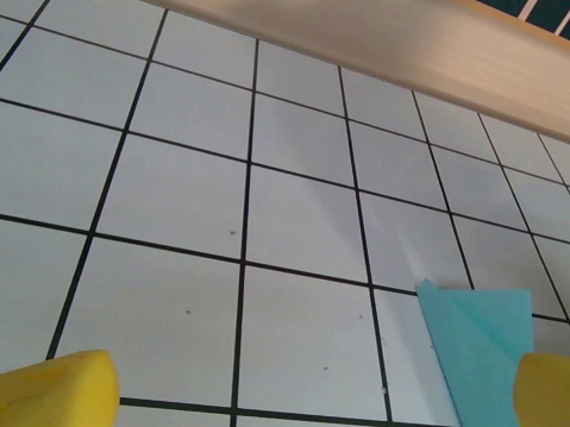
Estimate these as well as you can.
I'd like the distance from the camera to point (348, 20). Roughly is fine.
54 cm.
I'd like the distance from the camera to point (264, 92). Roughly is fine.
46 cm.
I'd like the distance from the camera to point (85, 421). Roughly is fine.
8 cm.
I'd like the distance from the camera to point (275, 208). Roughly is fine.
37 cm.
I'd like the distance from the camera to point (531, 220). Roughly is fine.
49 cm.
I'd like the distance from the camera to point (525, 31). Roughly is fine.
56 cm.
